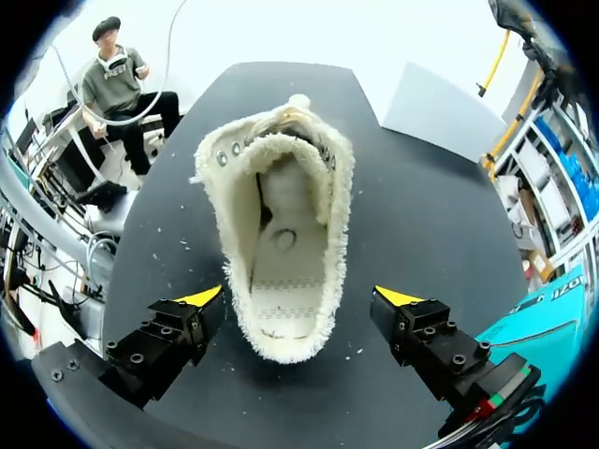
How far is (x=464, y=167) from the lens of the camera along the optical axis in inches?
11.69

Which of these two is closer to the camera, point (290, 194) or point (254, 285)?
point (254, 285)

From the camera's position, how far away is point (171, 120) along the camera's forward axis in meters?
1.065

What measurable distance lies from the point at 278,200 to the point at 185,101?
179.9 centimetres

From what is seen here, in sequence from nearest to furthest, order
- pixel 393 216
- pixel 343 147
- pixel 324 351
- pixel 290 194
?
pixel 343 147, pixel 324 351, pixel 290 194, pixel 393 216

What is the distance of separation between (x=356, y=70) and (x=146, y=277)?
0.681 m

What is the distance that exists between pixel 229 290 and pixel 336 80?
0.522 meters

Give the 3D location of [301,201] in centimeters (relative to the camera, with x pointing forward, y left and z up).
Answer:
(18.2, -0.2, 1.9)

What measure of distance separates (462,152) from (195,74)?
1747 millimetres

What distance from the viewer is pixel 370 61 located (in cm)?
33.8

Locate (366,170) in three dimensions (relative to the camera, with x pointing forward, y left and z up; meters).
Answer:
(0.244, -0.087, 0.067)

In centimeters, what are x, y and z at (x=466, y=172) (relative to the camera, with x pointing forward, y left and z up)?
(28.9, -34.2, 10.1)

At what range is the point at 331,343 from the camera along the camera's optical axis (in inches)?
5.49

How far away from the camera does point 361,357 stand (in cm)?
13.3

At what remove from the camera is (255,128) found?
0.459 ft

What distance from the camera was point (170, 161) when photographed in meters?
0.227

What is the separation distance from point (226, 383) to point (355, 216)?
20.3 centimetres

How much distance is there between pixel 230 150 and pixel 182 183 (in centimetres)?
12.8

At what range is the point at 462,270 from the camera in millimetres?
182

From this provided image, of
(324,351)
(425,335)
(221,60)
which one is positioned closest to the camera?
(425,335)

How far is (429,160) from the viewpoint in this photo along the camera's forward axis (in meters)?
0.282

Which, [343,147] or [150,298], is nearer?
[343,147]
